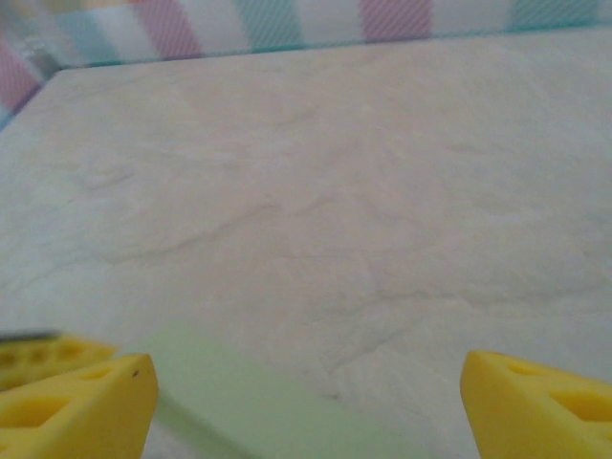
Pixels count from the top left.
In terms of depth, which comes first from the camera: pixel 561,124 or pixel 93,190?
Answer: pixel 561,124
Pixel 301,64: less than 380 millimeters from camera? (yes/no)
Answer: No
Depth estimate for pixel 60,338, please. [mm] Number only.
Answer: 179
